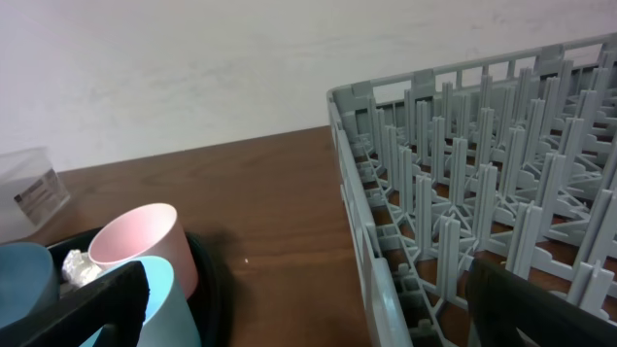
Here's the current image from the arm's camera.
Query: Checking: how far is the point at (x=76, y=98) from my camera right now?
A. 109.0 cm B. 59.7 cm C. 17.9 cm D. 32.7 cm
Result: B.
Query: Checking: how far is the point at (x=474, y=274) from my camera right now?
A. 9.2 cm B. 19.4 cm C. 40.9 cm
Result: A.
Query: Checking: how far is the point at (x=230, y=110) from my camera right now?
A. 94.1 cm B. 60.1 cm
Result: B.
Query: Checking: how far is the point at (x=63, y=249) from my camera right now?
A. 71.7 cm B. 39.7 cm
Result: B.
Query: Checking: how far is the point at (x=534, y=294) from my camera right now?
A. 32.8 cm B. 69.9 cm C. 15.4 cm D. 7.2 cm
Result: D.
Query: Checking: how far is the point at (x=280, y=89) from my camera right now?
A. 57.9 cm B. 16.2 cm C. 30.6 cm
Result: A.
